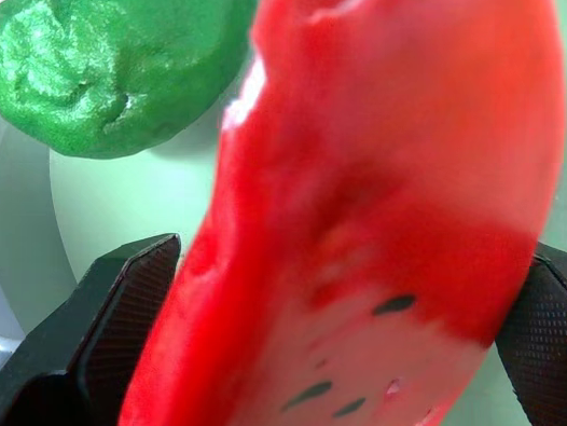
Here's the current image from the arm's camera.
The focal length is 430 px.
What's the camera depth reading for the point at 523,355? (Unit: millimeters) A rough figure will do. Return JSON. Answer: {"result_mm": 77}
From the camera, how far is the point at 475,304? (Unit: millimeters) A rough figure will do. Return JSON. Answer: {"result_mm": 76}
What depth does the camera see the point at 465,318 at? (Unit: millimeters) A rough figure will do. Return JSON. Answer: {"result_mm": 77}
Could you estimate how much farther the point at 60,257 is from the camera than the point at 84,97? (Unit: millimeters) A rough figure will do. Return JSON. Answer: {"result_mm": 43}
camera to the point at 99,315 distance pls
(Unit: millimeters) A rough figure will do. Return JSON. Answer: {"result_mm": 64}
